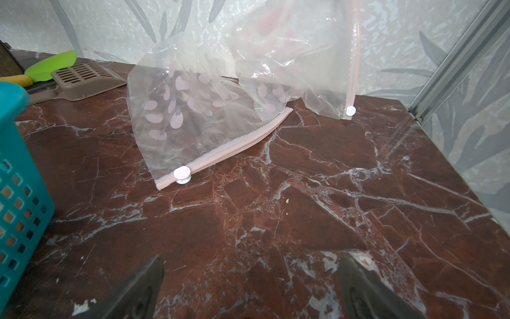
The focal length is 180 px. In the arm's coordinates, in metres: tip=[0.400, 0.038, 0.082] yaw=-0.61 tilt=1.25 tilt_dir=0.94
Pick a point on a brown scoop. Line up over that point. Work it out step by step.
Brown scoop: pixel (84, 80)
Going straight down, the gripper lands at: (244, 294)
Offset right in the image ≈ -0.283 m
Offset up in the image ≈ 0.272 m
Image right, in the arm's axes = (cos(yaw), sin(yaw)) = (cos(-0.61), sin(-0.61)) = (0.820, -0.573)
Image up, in the arm's axes = (-sin(yaw), cos(yaw)) = (0.573, 0.820)
Move = offset right · image right + offset up · image up = -0.283 · (0.820, -0.573) + 0.272 · (0.573, 0.820) = (-0.076, 0.385) m
Goal = tip + move = (0.400, 0.038) + (-0.076, 0.385) = (0.324, 0.423) m
Length of the move = √((-0.076)² + 0.385²) = 0.392 m
Lined up already (within 0.02 m)? 0.392 ≥ 0.02, so no
